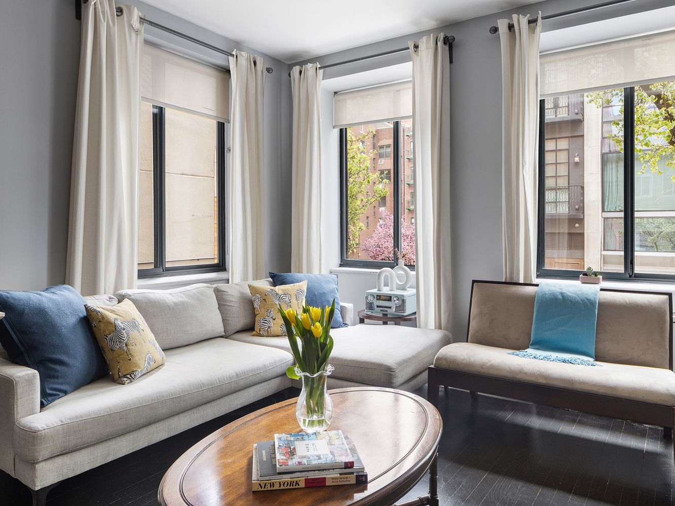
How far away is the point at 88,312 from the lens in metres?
2.35

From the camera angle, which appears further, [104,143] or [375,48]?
[375,48]

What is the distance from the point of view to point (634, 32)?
3.18 meters

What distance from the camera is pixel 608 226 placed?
3431 millimetres

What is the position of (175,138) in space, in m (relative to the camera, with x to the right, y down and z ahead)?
(-1.28, -0.91, 3.84)

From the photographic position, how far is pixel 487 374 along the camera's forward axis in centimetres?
271

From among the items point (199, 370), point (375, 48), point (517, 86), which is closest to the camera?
point (199, 370)

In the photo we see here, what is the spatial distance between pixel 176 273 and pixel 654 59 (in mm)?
3655

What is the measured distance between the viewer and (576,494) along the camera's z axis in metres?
2.11

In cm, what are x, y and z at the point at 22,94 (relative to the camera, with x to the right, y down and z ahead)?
(-178, -89, 274)

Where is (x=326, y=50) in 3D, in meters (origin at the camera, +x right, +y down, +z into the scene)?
(-0.10, -1.77, 4.24)

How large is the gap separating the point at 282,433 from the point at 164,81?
2853 millimetres

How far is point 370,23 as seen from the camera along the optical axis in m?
3.66

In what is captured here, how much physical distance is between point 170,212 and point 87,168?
902 millimetres

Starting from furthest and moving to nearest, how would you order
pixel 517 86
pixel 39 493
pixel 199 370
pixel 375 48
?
pixel 375 48
pixel 517 86
pixel 199 370
pixel 39 493

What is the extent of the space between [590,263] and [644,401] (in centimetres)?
142

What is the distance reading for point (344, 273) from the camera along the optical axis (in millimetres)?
4484

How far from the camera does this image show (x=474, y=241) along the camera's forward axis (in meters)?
3.59

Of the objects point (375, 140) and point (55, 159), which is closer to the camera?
point (55, 159)

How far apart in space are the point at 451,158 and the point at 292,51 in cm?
175

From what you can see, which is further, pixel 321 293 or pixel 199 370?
pixel 321 293

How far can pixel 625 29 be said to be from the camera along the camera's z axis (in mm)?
3144

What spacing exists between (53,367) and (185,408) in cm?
62
